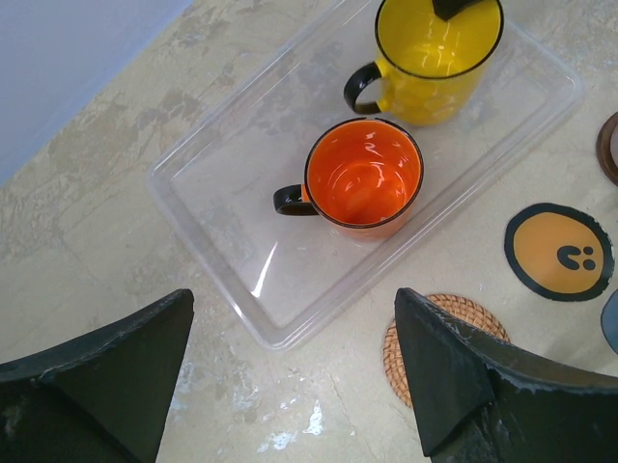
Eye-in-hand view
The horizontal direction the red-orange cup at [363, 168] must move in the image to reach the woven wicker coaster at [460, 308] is right.
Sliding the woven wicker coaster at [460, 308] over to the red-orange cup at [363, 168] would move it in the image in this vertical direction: up.
